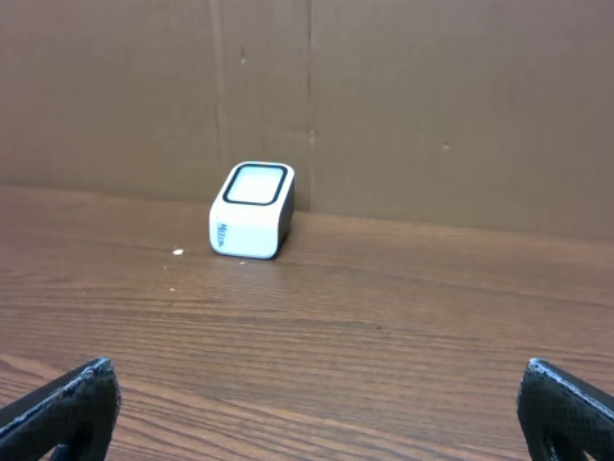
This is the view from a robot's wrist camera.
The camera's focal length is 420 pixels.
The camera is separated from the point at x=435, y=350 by 0.372 metres.
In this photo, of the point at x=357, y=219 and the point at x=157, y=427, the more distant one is the point at x=357, y=219.
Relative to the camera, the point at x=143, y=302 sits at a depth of 0.440 metres.
